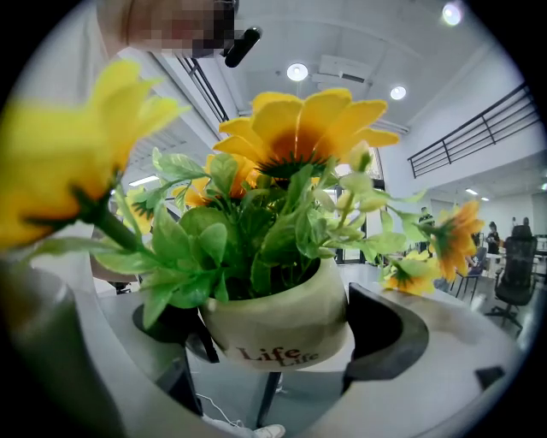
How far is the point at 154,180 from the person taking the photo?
220.5 centimetres

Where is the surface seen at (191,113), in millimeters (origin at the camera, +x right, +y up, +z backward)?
(-1022, 1343, -1208)

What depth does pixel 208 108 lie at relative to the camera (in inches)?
53.47

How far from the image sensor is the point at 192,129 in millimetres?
1328

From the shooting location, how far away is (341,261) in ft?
10.735

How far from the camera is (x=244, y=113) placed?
122.97 inches

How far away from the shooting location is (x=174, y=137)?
4.797ft

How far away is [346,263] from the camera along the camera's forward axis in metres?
3.239

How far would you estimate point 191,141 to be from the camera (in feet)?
5.155

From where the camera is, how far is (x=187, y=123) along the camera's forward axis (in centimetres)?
122.3
